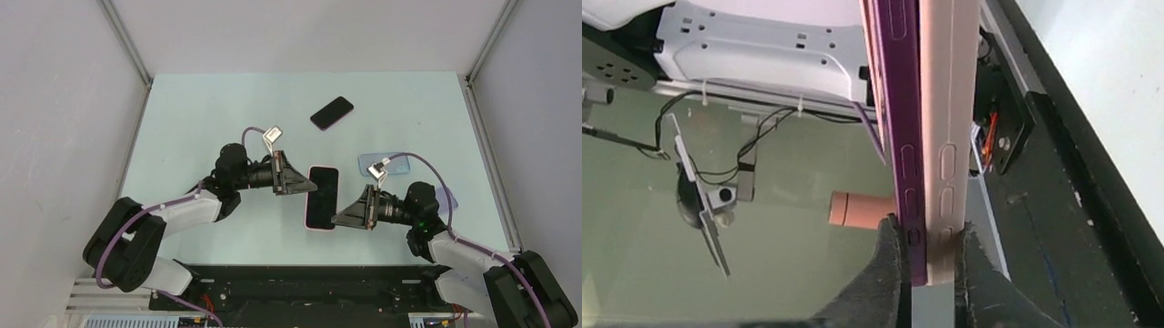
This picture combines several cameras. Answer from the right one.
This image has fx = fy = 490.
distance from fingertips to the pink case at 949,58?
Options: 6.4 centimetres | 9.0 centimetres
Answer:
6.4 centimetres
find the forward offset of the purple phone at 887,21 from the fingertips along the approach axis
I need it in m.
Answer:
0.007 metres
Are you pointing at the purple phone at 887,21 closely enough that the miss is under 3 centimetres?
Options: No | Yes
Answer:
No
